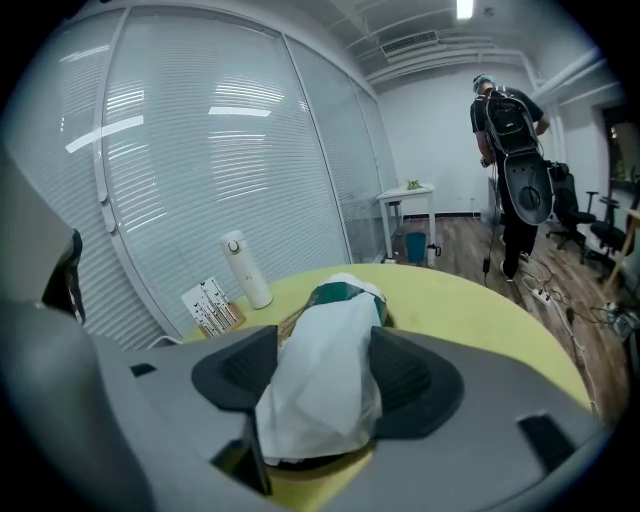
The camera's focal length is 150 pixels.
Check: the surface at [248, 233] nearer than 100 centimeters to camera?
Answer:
Yes.
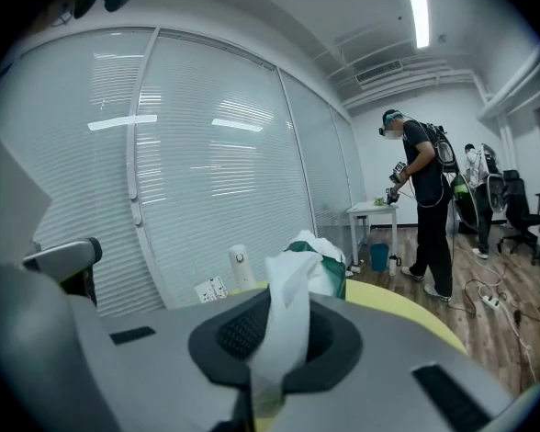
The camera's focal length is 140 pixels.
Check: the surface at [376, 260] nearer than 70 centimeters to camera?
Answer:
No.
